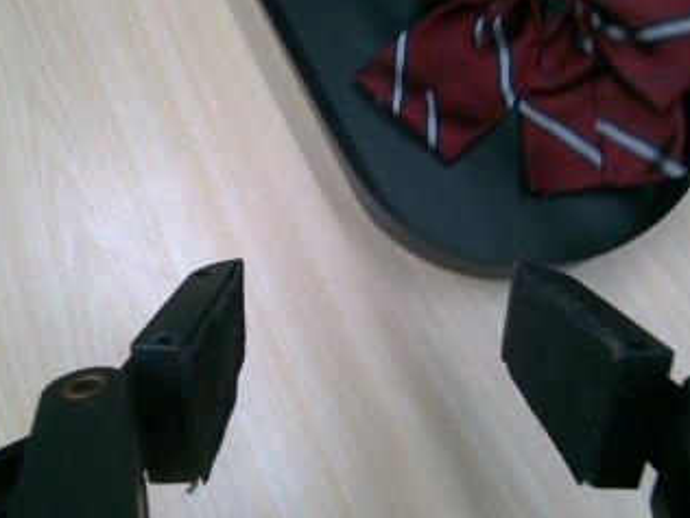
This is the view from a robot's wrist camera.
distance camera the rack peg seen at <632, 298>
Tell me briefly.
I can't tell, because I don't see any rack peg.
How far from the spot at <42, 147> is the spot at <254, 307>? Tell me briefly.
Approximately 139 mm.
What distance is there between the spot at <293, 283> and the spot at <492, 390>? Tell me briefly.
Roughly 96 mm in a straight line.
